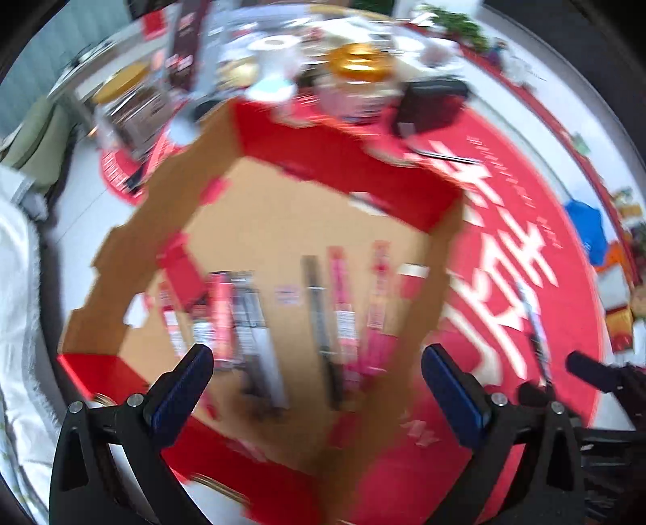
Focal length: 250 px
Q: Estimate the true distance between the spot at pixel [263, 278] and the spot at pixel [264, 305].
A: Roughly 2.6 cm
Q: Estimate the true distance between the spot at pixel [178, 468] and the spot at pixel [125, 285].
A: Roughly 16.6 cm
Q: Estimate the true distance between the spot at pixel [278, 65] and the spot at pixel [436, 115].
A: Roughly 23.8 cm
Q: What distance is the spot at pixel [263, 278] from the camera at?
A: Roughly 22.9 cm
